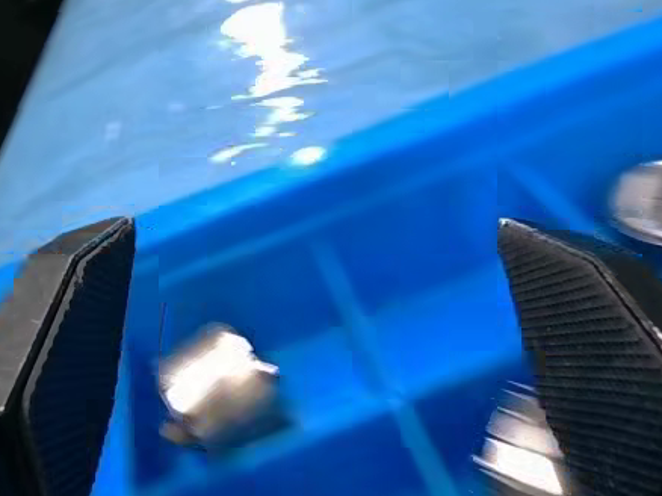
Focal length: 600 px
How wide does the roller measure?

About 1.1 in.

